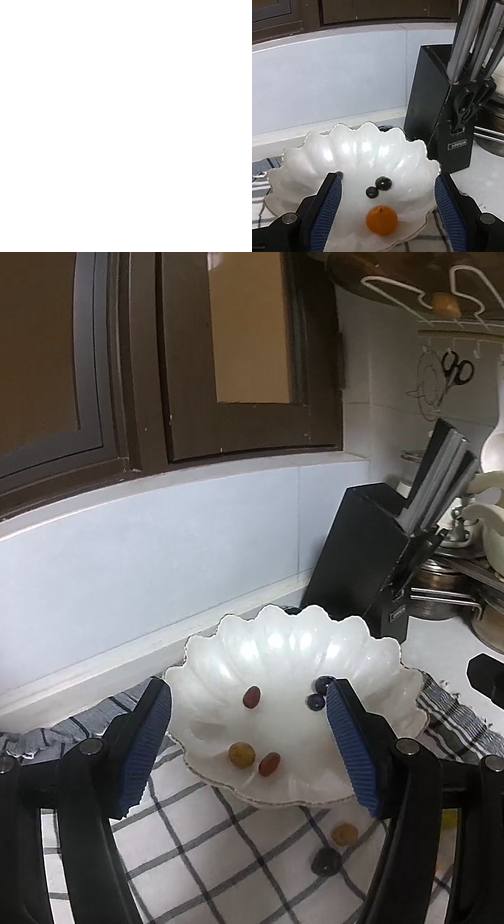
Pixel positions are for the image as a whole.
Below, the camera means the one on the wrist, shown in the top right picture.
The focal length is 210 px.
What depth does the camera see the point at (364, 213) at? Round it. 0.33 metres
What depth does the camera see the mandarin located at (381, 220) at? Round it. 0.28 metres
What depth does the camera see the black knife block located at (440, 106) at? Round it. 0.31 metres
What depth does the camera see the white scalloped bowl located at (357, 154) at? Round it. 0.43 metres
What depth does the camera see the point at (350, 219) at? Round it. 0.32 metres
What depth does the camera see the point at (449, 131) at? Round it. 0.35 metres
